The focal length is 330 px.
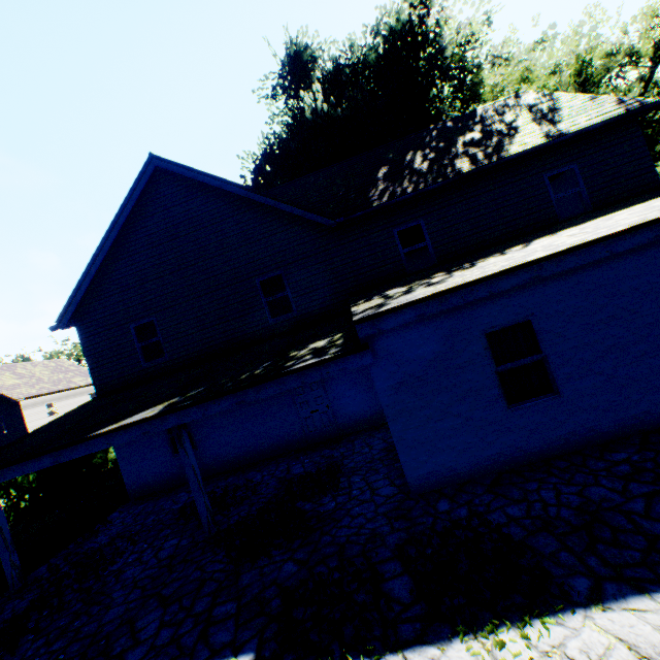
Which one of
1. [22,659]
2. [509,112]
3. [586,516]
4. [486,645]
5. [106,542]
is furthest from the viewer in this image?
[509,112]

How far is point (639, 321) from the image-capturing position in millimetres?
5734

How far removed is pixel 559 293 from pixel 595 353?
122 centimetres

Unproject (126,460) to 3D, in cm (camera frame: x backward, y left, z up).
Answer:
(-1216, 751, -481)

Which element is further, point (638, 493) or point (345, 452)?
point (345, 452)

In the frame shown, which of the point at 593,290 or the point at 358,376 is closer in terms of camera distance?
the point at 593,290

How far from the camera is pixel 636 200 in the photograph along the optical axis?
878 cm

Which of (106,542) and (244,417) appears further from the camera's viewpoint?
(244,417)

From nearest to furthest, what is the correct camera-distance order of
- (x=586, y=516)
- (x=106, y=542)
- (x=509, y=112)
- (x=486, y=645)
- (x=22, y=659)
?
(x=486, y=645)
(x=586, y=516)
(x=22, y=659)
(x=106, y=542)
(x=509, y=112)

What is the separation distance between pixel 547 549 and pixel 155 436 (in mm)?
12121

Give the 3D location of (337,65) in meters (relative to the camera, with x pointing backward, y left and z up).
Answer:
(-23.95, -0.56, 19.20)

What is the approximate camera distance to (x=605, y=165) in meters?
10.4

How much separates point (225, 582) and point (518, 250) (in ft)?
28.7

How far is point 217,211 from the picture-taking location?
1171cm

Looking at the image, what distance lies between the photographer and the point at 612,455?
541cm

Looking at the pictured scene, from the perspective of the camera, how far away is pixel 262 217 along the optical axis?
1154 cm

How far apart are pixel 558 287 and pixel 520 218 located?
5941 millimetres

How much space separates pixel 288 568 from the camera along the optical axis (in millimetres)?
5293

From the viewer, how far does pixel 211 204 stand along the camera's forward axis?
11.7 m

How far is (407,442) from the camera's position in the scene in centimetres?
617

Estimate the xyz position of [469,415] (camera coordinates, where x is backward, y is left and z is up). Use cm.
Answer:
(-605, -256, -156)

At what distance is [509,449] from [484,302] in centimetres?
269

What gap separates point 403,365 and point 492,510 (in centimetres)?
262
